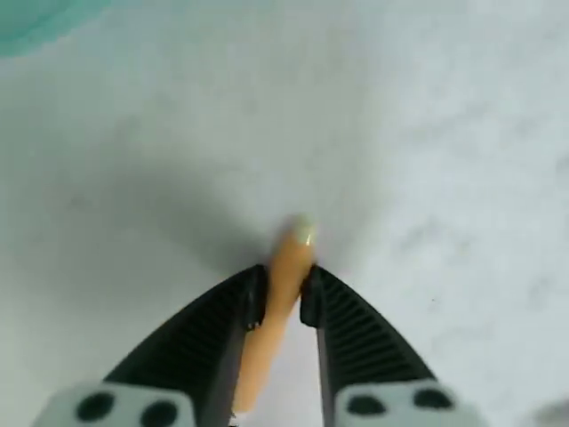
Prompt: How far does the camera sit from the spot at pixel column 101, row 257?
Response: Maybe 13.2 centimetres.

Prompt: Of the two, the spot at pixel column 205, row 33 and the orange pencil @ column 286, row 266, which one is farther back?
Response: The orange pencil @ column 286, row 266, it's more distant.

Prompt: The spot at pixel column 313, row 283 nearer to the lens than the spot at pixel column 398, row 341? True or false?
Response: False

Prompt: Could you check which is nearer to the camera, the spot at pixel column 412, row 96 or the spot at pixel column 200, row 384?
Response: The spot at pixel column 200, row 384 is the nearer one.

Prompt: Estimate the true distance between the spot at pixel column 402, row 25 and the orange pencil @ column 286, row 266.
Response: 7.9 centimetres

